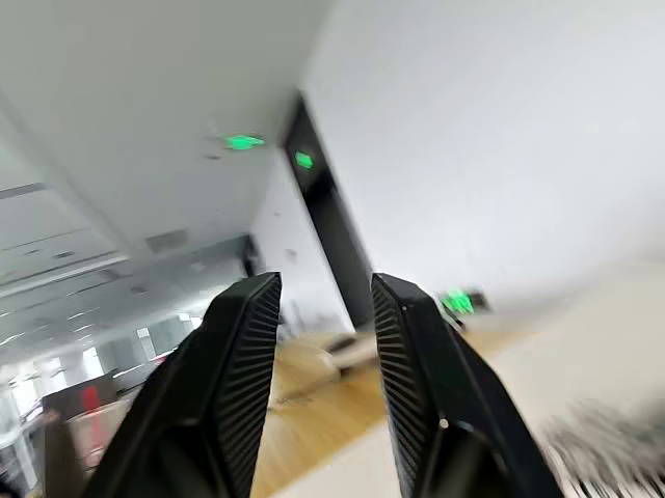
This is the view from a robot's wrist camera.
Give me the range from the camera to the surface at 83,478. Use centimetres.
45.5 cm
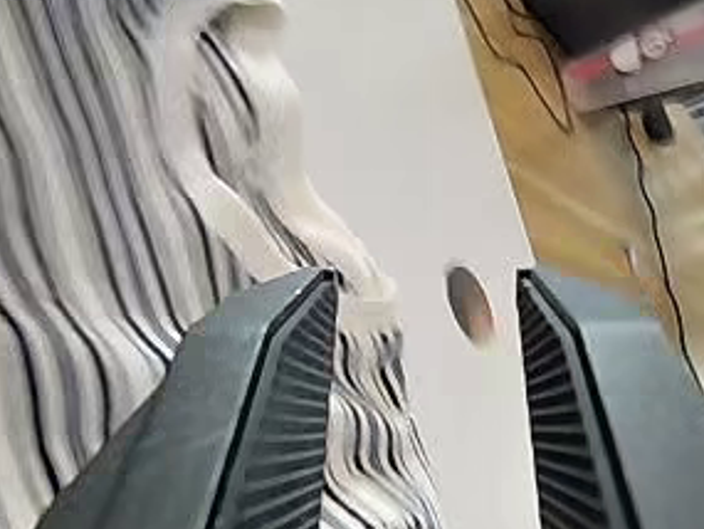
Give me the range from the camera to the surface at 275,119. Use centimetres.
28.3 cm
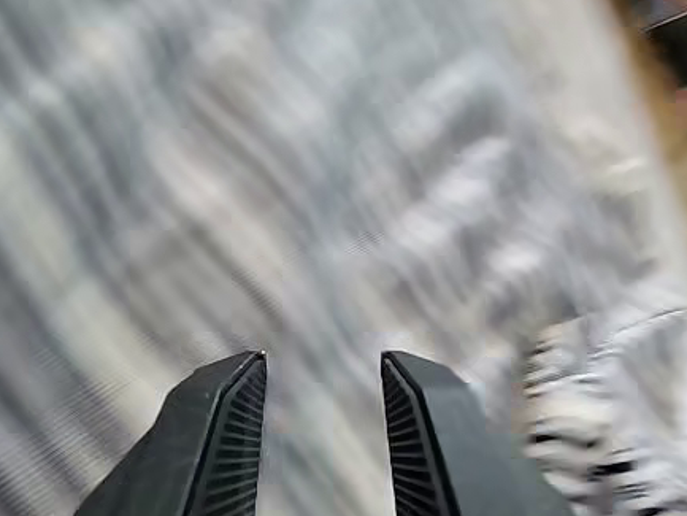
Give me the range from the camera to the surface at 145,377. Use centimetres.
10.2 cm
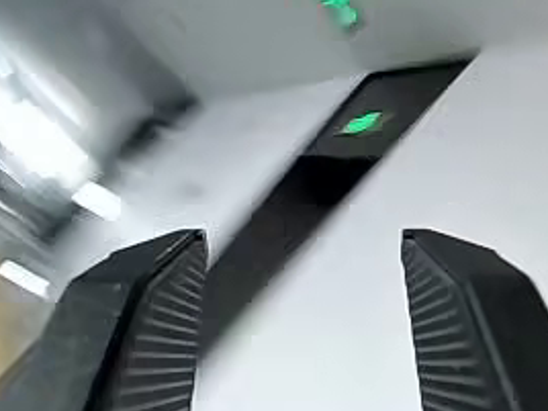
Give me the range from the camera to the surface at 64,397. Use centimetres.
6.3 cm
